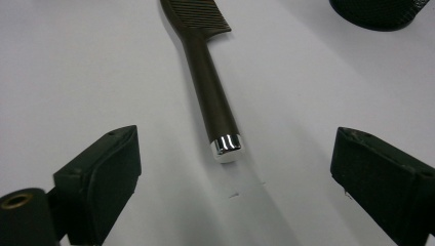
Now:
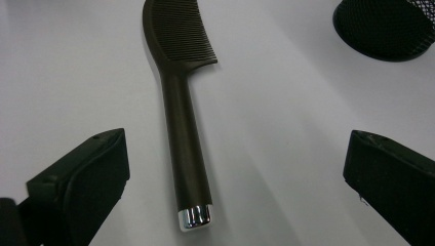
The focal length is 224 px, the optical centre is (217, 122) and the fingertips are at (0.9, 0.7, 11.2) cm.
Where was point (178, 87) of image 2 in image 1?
[200, 47]
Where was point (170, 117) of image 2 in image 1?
[195, 70]
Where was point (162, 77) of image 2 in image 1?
[183, 41]
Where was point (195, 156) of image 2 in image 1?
[221, 98]
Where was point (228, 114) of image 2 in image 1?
[244, 73]
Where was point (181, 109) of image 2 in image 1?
[204, 64]
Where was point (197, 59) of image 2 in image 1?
[212, 27]
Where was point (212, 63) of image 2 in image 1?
[226, 31]
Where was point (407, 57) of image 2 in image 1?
[397, 27]
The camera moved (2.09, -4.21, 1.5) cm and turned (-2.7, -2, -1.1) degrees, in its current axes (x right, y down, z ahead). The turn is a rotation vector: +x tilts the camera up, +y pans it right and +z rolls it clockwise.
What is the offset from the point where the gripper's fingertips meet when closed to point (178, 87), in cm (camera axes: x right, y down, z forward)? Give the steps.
Match in image 1: (200, 47)
Lens distortion: small
With the camera's turn undone = (200, 47) rotated by (2.7, 2, 1.1) degrees = (209, 35)
Parallax in y = 35 - 87 = -52 px
Pixels from centre = 35 - 122 = -87 px
Depth = (focal length * move down - pixels from centre * move ahead) / parallax = (224 * (-4.21) - (-87) * 1.5) / (-52) = (-943.04 - (-130.5)) / (-52) = -812.54 / (-52) = 15.6 cm
Right of the camera = (x - centre x) * depth / focal length = (178 - 217) * 15.6 / 224 = -2.7 cm
Down from the camera = (y - centre y) * depth / focal length = (87 - 122) * 15.6 / 224 = -2.4 cm
From the fingertips = (right, down, depth) - fingertips = (-2.7, -2.4, 15.6) - (0.9, 0.7, 11.2) = (-3.6, -3.1, 4.4) cm
Between the fingers? no
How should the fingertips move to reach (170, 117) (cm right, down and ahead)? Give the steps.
Match in image 1: (195, 70)
Lens distortion: small
With the camera's turn undone = (195, 70) rotated by (2.7, 2, 1.1) degrees = (204, 59)
Parallax in y = 59 - 117 = -58 px
Pixels from centre = 59 - 122 = -63 px
Depth = (focal length * move down - pixels from centre * move ahead) / parallax = (224 * (-4.21) - (-63) * 1.5) / (-58) = (-943.04 - (-94.5)) / (-58) = -848.54 / (-58) = 14.6 cm
Right of the camera = (x - centre x) * depth / focal length = (170 - 217) * 14.6 / 224 = -3.1 cm
Down from the camera = (y - centre y) * depth / focal length = (117 - 122) * 14.6 / 224 = -0.3 cm
From the fingertips = (right, down, depth) - fingertips = (-3.1, -0.3, 14.6) - (0.9, 0.7, 11.2) = (-4.0, -1.0, 3.4) cm
Between the fingers? no
